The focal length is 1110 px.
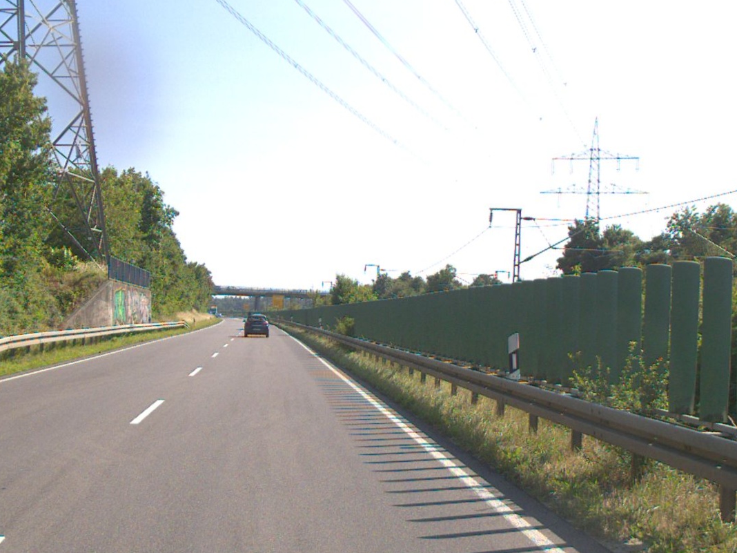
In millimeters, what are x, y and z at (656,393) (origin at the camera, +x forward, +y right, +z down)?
(9870, 2501, 973)

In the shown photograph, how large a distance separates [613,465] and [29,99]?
39584 mm

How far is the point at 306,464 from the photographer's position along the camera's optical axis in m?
11.4

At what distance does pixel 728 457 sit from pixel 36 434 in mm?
8797

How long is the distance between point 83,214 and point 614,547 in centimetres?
5649

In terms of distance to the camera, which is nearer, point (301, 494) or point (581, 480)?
point (301, 494)

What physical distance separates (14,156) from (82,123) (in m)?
15.4

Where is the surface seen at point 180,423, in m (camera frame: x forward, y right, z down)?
(15.30, -2.61, 1.95)

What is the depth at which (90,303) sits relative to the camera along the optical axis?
49.1 metres

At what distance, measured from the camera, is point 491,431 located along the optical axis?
1483cm

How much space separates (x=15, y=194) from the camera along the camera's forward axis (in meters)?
43.9

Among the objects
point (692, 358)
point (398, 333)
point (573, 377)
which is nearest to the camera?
point (692, 358)

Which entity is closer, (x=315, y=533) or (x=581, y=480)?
(x=315, y=533)

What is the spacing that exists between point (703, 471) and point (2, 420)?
10.4 m

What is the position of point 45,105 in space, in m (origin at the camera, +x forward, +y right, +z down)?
(48.82, -14.30, -7.25)

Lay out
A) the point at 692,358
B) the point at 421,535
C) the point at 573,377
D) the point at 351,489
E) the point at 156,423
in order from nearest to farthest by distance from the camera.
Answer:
the point at 421,535 < the point at 692,358 < the point at 351,489 < the point at 573,377 < the point at 156,423

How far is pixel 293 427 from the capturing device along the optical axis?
15.3m

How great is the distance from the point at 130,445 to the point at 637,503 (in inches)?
238

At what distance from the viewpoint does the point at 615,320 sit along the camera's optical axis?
37.0ft

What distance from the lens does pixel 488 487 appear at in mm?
10306

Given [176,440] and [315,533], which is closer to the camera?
[315,533]

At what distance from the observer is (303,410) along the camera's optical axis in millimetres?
17906

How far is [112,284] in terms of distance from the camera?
166 feet
